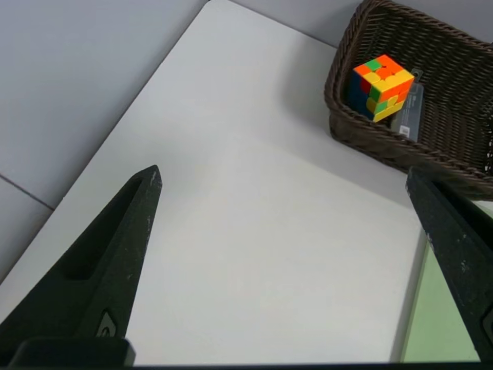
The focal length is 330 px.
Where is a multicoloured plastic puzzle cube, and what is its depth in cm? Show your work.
Position in the image: (380, 81)
Edge pixels: (352, 71), (403, 101)
Size in the image = sqrt((403 - 352)^2 + (101 - 71)^2) = 59 px
True size ≈ 8.1 cm
Distance from the camera = focal length * true size / size in the image = 330 * 8.1 / 59 = 45.3 cm
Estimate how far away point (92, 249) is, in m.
0.08
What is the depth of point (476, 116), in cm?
50.0
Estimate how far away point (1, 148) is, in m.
0.28
